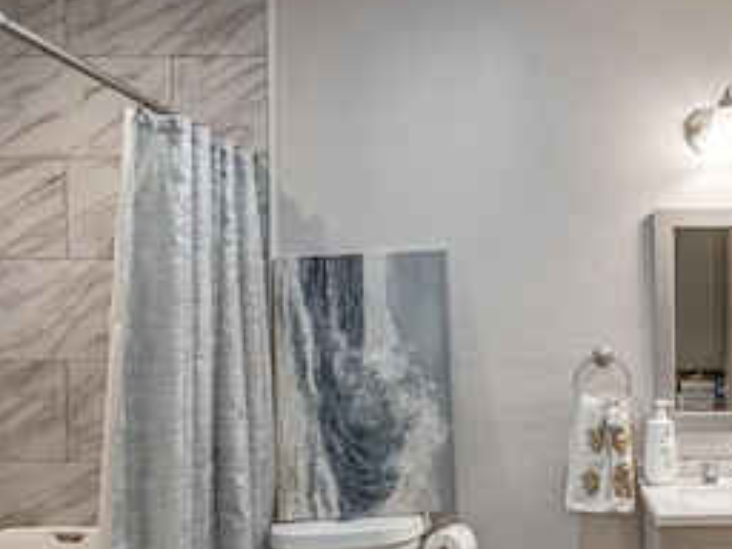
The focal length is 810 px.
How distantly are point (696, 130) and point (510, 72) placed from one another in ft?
1.89

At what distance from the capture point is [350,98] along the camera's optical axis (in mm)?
2554

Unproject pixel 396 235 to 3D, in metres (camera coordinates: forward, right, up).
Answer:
(2.48, 0.11, 0.11)

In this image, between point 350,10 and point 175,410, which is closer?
point 175,410

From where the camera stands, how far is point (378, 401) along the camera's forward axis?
7.79ft

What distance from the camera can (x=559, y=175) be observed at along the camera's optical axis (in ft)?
7.83

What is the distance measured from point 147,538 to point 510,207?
1.29 metres

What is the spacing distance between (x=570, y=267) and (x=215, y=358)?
100cm

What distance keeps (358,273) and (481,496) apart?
745mm

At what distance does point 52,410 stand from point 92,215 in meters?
0.57

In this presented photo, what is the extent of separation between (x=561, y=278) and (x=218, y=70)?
118 centimetres

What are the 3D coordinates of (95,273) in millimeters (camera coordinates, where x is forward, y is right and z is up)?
(2639, -738, -9)

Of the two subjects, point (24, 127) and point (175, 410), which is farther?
point (24, 127)

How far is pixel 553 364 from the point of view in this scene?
2.34 m

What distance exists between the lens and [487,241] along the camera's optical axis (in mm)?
2417

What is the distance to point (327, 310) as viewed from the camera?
243 cm

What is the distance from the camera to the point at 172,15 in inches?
106

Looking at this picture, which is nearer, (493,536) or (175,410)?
(175,410)

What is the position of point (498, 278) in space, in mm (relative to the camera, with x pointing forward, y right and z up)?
(2399, 403, -13)

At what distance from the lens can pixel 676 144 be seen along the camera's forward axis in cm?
231

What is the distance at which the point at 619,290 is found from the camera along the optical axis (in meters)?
2.32
